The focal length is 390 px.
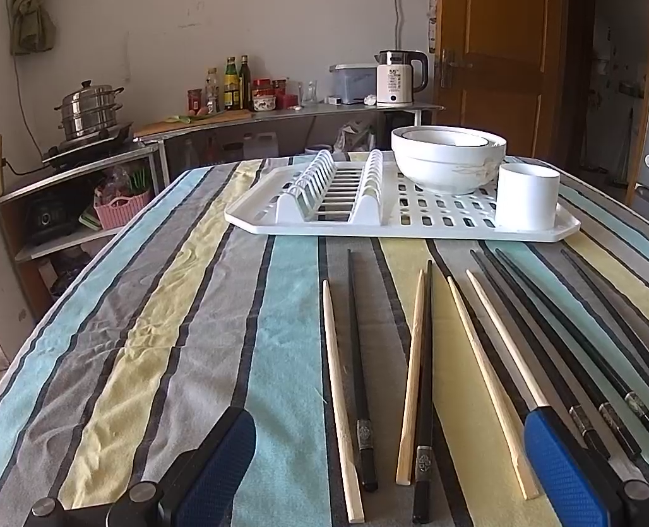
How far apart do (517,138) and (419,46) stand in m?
0.705

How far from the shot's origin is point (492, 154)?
43.2cm

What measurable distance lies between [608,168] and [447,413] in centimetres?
416.8

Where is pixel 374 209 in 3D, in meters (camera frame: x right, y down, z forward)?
(0.048, -0.053, 0.381)

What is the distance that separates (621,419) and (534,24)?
2.028 m

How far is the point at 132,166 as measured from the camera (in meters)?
1.286

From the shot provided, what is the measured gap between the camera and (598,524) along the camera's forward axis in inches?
1.89

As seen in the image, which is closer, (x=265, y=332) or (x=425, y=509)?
(x=425, y=509)

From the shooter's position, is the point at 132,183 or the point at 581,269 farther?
the point at 132,183

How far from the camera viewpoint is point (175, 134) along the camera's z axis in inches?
49.51

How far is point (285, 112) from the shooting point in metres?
1.445

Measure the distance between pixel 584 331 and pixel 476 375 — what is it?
0.338 feet

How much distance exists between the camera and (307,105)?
1.636m

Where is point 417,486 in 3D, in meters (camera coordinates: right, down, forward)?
(0.037, 0.095, 0.143)

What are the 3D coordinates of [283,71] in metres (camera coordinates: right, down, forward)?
(-0.220, -0.899, 1.659)

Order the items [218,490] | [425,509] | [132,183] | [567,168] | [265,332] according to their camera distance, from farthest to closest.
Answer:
[567,168] > [132,183] > [265,332] > [425,509] > [218,490]

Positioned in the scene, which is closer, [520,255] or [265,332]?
[265,332]

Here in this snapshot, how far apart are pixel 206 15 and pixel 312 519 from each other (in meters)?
1.894

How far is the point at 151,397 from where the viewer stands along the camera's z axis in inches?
8.25

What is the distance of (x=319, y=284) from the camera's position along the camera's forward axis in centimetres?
31.1

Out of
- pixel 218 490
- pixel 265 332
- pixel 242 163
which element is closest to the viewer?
pixel 218 490

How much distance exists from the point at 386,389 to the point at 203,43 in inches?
70.82

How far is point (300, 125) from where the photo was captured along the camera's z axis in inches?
69.79
